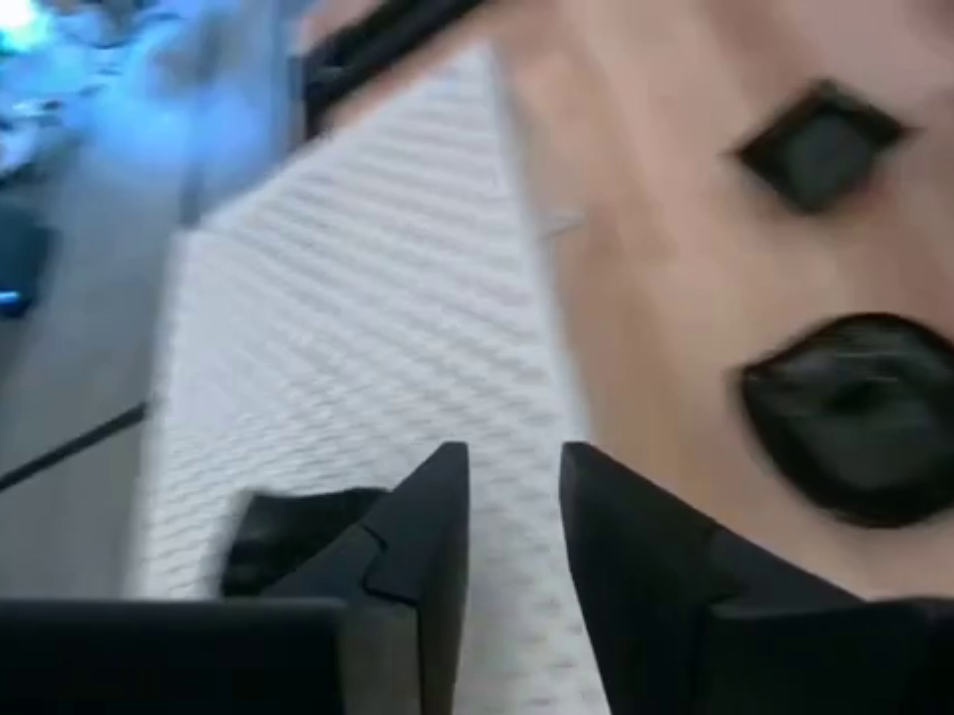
More than 5in wide: is that true of the square black mini plate?
No.
camera to the square black mini plate distance pls
Measure in inches.
12.9in.
